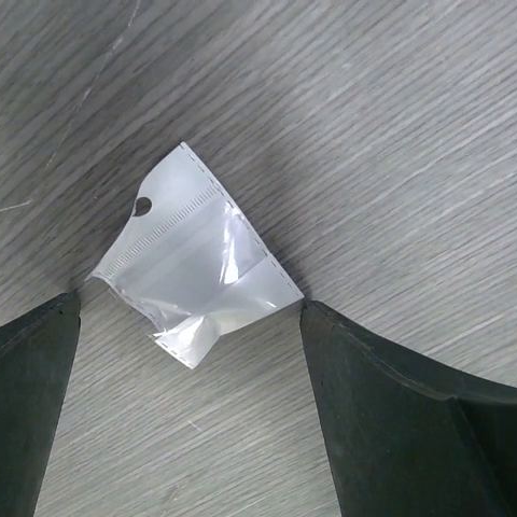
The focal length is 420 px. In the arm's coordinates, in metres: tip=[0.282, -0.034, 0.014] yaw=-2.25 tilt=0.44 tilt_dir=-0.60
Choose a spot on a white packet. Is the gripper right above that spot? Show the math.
White packet: at (189, 263)
Where the gripper would land: (188, 308)
Error right in the image ≈ 0.000 m
Error up in the image ≈ 0.018 m
Image right, in the arm's axes = (cos(yaw), sin(yaw)) = (cos(-2.25), sin(-2.25)) = (-0.628, -0.778)
Image up, in the arm's axes = (-sin(yaw), cos(yaw)) = (0.778, -0.628)
Move = error right · image right + error up · image up = 0.000 · (-0.628, -0.778) + 0.018 · (0.778, -0.628) = (0.014, -0.011) m
Goal = tip + move = (0.282, -0.034) + (0.014, -0.011) = (0.296, -0.045) m
Length of the move = √(0.014² + (-0.011)²) = 0.018 m
Lined up (within 0.02 m)? 0.018 < 0.02, so yes
